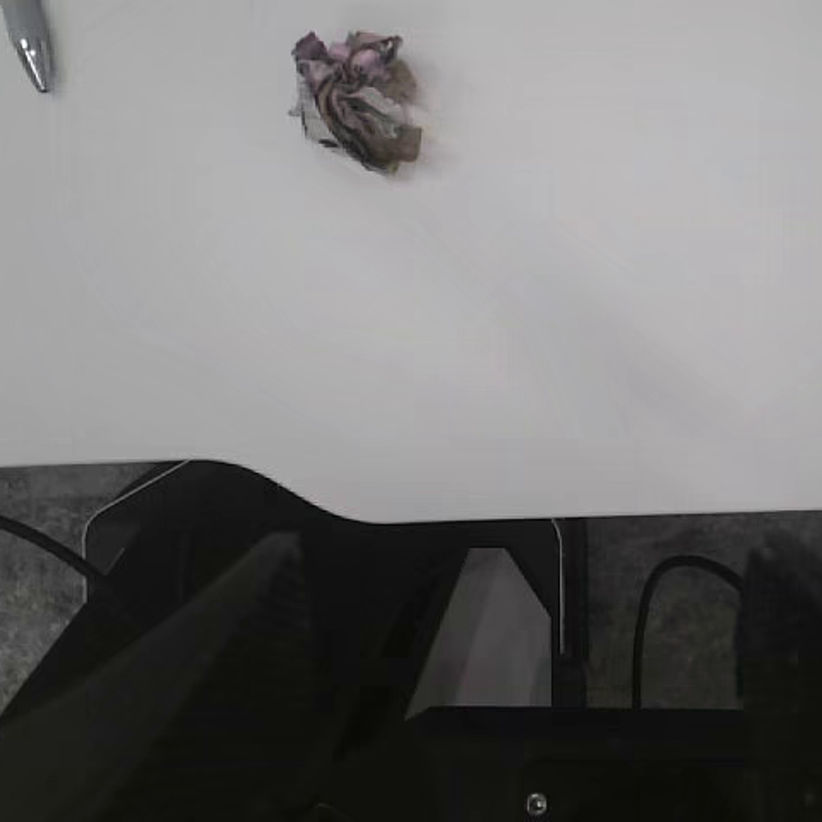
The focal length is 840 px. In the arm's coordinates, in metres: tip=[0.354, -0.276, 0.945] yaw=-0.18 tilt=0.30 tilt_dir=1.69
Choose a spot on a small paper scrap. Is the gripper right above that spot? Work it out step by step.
Small paper scrap: at (358, 89)
Where the gripper would land: (554, 384)
Error right in the picture ~ -0.059 m
Error up in the picture ~ 0.092 m
Picture right, in the arm's axes = (cos(yaw), sin(yaw)) = (cos(-0.18), sin(-0.18)) = (0.984, -0.179)
Picture up, in the arm's axes = (-sin(yaw), cos(yaw)) = (0.179, 0.984)
Move = error right * picture right + error up * picture up = -0.059 * (0.984, -0.179) + 0.092 * (0.179, 0.984) = (-0.042, 0.101) m
Target = tip + move = (0.354, -0.276) + (-0.042, 0.101) = (0.312, -0.175) m
Distance to move = sqrt((-0.042)**2 + 0.101**2) = 0.109 m
Lined up (within 0.02 m)? 0.109 >= 0.02, so no
